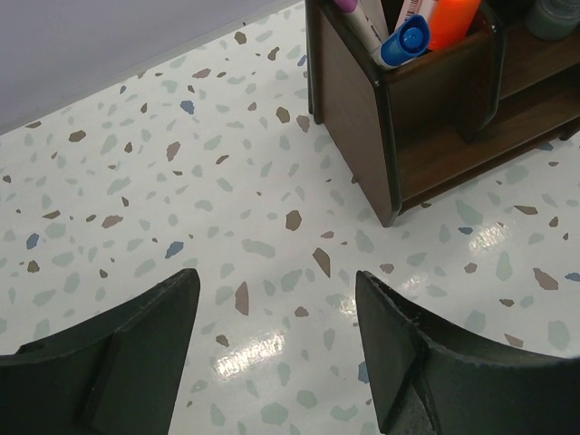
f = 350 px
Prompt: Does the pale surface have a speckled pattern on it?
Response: Yes, it is covered in scattered speckles.

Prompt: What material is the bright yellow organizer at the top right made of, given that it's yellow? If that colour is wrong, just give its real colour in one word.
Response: Brown

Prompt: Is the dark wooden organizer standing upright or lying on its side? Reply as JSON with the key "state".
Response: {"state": "upright"}

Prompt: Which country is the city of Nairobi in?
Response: Kenya

Prompt: Would moving the gripper 40 mm in its pointing direction leave it still before the pens seen at (x=404, y=41)? (yes/no)
Response: yes

Prompt: Do we move right or left to line up with the pens seen at (x=404, y=41)?
Response: right

